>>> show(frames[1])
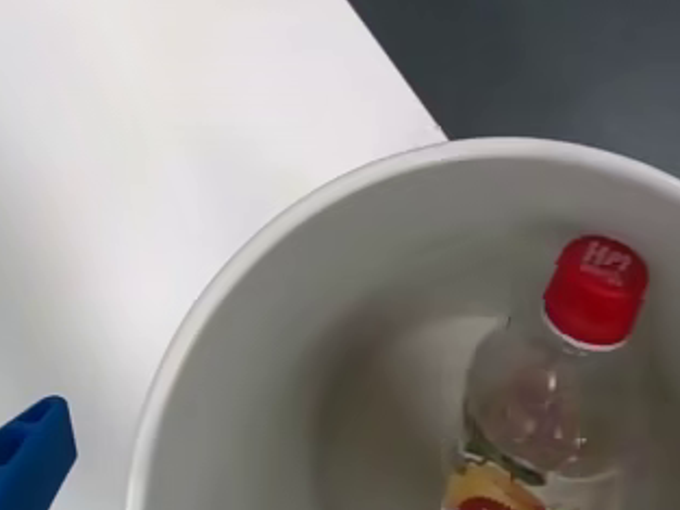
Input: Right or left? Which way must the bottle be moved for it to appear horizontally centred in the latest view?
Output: left
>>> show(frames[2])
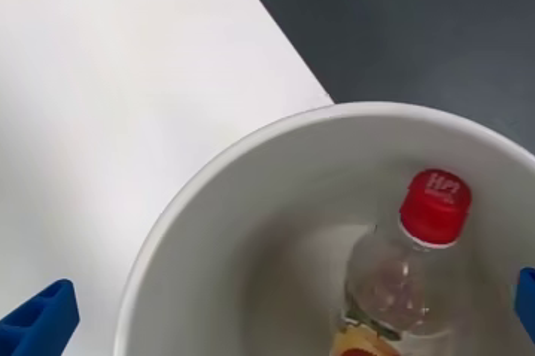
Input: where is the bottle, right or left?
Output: right
